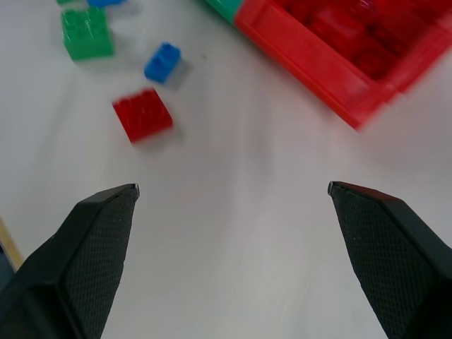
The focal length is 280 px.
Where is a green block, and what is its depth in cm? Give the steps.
Location: (87, 39)
Endpoints: (63, 36), (108, 30)
Size in the image = √((108 - 63)² + (36 - 30)²) = 45 px
Real size ≈ 3.1 cm
Distance from the camera = focal length · real size / size in the image = 280 · 3.1 / 45 = 19.3 cm
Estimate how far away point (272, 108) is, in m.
0.22
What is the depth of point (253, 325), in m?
0.16
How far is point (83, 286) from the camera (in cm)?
6.2
